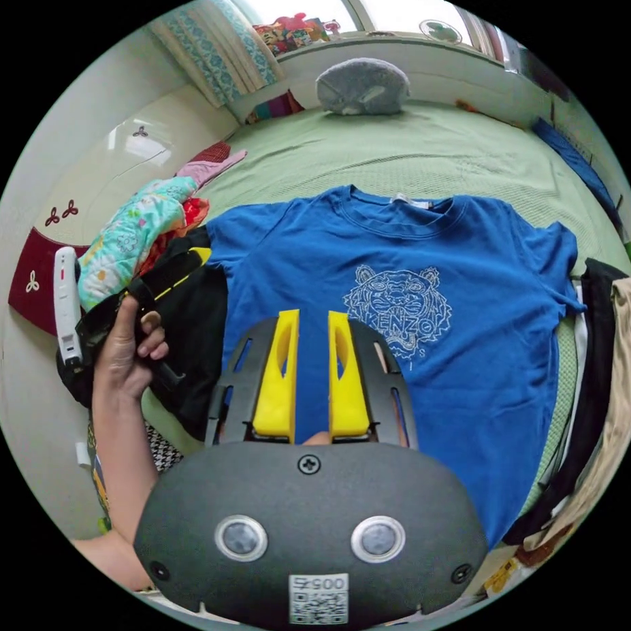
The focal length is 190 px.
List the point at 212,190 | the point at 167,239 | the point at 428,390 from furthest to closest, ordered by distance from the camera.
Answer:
the point at 212,190, the point at 167,239, the point at 428,390

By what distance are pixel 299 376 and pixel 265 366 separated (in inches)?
5.73

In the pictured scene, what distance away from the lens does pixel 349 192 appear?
288mm

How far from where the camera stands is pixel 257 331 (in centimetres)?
9.7

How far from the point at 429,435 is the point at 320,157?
1.977 feet

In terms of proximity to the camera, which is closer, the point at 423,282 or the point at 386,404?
the point at 386,404

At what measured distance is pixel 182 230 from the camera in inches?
18.03

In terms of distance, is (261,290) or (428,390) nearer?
(428,390)

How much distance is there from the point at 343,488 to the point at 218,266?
0.989 ft

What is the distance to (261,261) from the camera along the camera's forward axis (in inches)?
10.57

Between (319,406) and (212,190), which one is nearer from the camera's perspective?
(319,406)

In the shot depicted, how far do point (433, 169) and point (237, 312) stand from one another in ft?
1.52

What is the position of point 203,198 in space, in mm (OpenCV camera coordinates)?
(-414, -440, 563)

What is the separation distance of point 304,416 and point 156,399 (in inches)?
14.01

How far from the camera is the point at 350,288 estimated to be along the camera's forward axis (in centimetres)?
24.2

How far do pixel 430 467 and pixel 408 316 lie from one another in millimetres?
189

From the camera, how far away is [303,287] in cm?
25.3

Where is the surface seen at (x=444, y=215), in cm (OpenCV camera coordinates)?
(18.6, -14.4, 21.7)

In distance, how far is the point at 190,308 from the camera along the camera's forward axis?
0.792ft

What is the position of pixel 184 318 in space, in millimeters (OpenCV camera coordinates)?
(-187, 3, 233)

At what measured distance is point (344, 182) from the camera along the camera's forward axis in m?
0.33

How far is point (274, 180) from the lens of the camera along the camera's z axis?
42.1 centimetres

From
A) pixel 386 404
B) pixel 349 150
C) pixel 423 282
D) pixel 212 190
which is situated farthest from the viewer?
pixel 212 190
